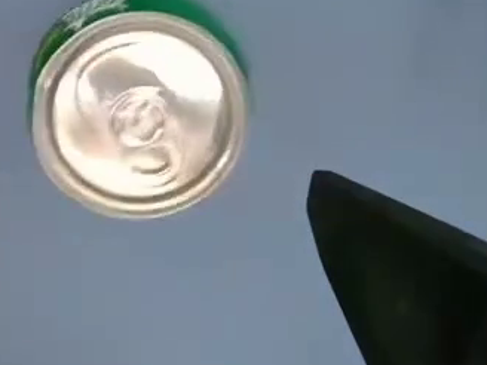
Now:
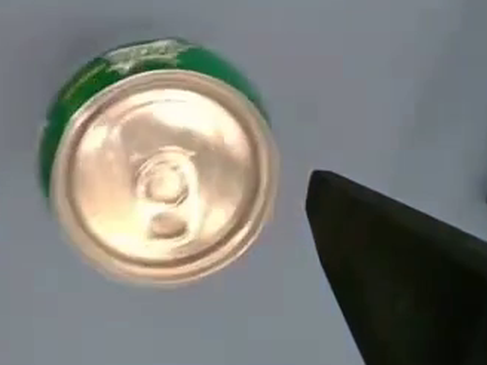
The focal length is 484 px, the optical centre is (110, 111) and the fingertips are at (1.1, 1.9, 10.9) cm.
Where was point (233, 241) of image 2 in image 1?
[217, 167]
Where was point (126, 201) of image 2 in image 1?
[106, 142]
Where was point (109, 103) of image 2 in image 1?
[72, 55]
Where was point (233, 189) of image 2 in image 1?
[207, 118]
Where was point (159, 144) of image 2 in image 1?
[127, 85]
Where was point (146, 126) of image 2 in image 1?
[111, 71]
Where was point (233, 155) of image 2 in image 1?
[201, 84]
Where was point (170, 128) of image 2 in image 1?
[134, 68]
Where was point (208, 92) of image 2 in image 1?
[163, 29]
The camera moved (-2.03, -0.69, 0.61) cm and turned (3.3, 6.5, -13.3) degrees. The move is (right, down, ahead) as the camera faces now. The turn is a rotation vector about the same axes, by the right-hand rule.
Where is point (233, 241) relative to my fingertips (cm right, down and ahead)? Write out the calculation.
Same point in image 1: (217, 167)
Lens distortion: small
Corrected for the turn = (217, 167) rotated by (-3.3, -6.5, 13.3) degrees = (143, 211)
Disparity in x = 143 - 233 = -90 px
Pixels from centre = 143 - 110 = 33 px
Depth = (focal length * move right - pixels from centre * move ahead) / disparity = (484 * (-2.03) - 33 * 0.61) / (-90) = (-982.52 - 20.13) / (-90) = -1002.65 / (-90) = 11.1 cm
Right of the camera = (x - centre x) * depth / focal length = (233 - 110) * 11.1 / 484 = 2.8 cm
Down from the camera = (y - centre y) * depth / focal length = (241 - 111) * 11.1 / 484 = 3.0 cm
Offset = (right, down, depth) - fingertips = (2.8, 3.0, 11.1) - (1.1, 1.9, 10.9) = (1.7, 1.1, 0.2) cm
Between the fingers? maybe
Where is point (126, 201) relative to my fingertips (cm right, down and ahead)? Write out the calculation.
Same point in image 1: (106, 142)
Lens distortion: small
Corrected for the turn = (106, 142) rotated by (-3.3, -6.5, 13.3) degrees = (41, 162)
Disparity in x = 41 - 126 = -85 px
Pixels from centre = 41 - 110 = -69 px
Depth = (focal length * move right - pixels from centre * move ahead) / disparity = (484 * (-2.03) - (-69) * 0.61) / (-85) = (-982.52 - (-42.09)) / (-85) = -940.43 / (-85) = 11.1 cm
Right of the camera = (x - centre x) * depth / focal length = (126 - 110) * 11.1 / 484 = 0.4 cm
Down from the camera = (y - centre y) * depth / focal length = (201 - 111) * 11.1 / 484 = 2.1 cm
Offset = (right, down, depth) - fingertips = (0.4, 2.1, 11.1) - (1.1, 1.9, 10.9) = (-0.7, 0.2, 0.2) cm
Between the fingers? yes
